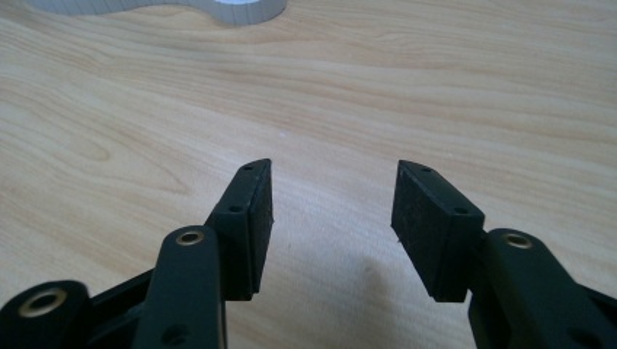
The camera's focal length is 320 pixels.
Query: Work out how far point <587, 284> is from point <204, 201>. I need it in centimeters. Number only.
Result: 15.3
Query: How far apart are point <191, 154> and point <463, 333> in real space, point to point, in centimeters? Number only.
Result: 13.6
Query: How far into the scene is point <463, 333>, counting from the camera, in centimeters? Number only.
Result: 10.7
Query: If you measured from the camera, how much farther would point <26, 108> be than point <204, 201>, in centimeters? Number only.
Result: 3.8
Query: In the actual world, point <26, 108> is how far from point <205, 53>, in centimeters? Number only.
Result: 10.5
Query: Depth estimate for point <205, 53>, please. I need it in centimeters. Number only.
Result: 20.4
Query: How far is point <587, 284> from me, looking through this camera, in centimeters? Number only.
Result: 11.6
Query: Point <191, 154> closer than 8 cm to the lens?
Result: nope
